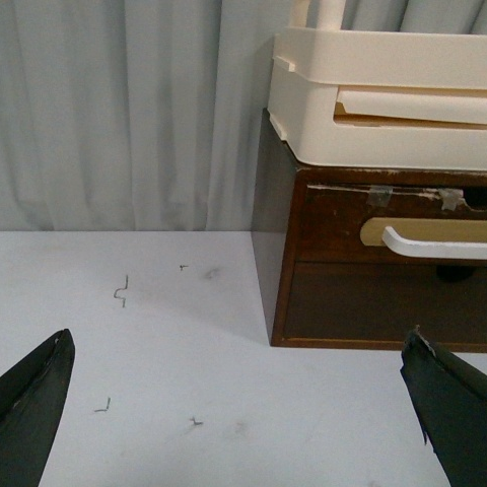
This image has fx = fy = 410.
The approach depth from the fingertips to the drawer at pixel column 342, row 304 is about 266 millimetres.
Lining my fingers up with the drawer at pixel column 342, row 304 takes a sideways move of 152 millimetres to the right.
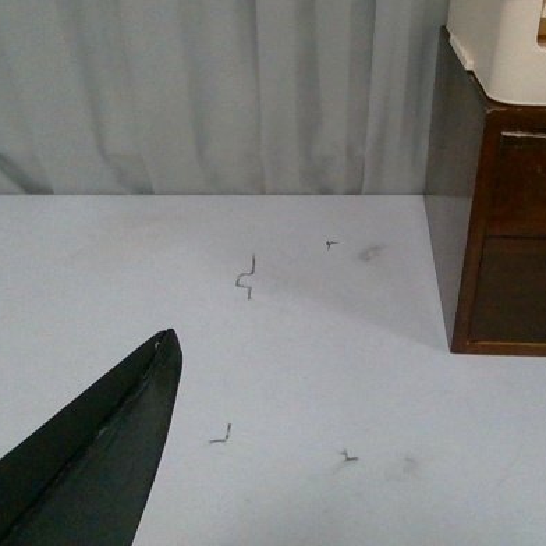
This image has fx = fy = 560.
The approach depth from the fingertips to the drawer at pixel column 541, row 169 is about 266 millimetres.
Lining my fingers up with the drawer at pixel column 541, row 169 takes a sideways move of 126 millimetres to the right.
